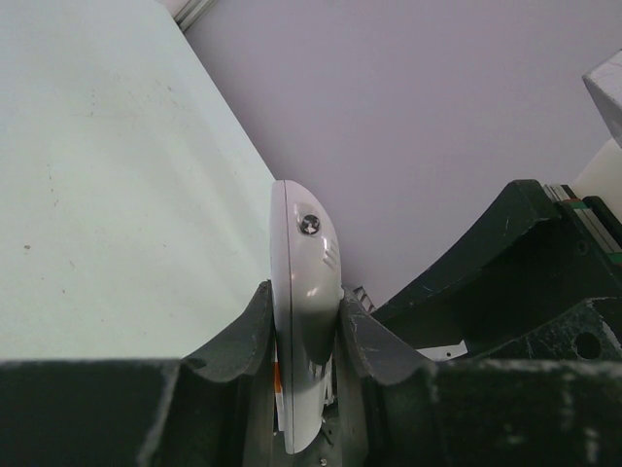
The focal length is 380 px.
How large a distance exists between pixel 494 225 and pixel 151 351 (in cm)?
33.4

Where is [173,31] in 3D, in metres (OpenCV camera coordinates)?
(-0.292, -0.424, 0.779)

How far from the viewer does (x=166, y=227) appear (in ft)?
1.548

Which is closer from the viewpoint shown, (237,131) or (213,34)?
(237,131)

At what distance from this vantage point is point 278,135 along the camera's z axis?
859 millimetres

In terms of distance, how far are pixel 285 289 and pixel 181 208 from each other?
44.4 cm

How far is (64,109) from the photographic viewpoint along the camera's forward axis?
0.433m

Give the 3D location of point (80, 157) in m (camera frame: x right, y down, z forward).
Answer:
(-0.259, -0.088, 0.417)

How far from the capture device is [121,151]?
0.475 metres

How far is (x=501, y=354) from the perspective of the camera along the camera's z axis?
14.2 centimetres

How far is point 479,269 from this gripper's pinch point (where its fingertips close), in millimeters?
69

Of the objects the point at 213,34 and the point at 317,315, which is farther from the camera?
the point at 213,34

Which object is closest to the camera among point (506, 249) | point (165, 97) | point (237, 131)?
point (506, 249)

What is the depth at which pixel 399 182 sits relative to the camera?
792 millimetres

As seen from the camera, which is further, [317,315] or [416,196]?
[416,196]

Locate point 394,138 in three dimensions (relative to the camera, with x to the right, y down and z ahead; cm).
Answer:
(16.3, -20.0, 77.5)

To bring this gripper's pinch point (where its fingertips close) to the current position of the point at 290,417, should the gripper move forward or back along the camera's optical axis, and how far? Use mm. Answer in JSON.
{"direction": "back", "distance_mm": 25}

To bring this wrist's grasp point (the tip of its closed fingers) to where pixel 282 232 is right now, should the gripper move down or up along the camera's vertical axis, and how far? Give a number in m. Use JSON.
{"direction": "up", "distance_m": 0.019}

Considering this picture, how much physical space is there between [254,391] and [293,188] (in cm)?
6.7

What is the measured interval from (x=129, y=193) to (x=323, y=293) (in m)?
0.410

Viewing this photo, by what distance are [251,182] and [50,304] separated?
448 mm

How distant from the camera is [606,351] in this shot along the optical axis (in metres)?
0.113

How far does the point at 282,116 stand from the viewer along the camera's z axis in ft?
2.775

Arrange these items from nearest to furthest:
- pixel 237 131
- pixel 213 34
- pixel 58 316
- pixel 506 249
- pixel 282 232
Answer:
1. pixel 282 232
2. pixel 506 249
3. pixel 58 316
4. pixel 237 131
5. pixel 213 34

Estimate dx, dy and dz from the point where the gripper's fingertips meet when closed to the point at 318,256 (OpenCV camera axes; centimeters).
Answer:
(0.3, -1.2, -3.9)

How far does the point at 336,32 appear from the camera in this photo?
0.765 meters

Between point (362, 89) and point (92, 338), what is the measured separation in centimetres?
66.1
